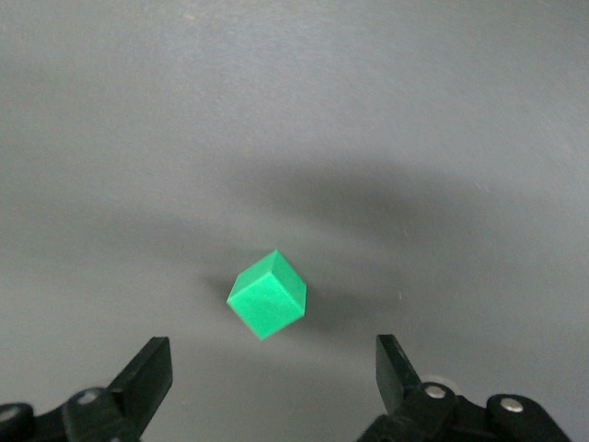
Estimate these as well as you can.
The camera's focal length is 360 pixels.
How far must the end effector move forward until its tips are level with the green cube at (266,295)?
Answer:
About 51 mm.
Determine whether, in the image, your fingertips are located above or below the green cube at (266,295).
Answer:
Below.
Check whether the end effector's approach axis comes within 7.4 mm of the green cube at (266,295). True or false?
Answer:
False
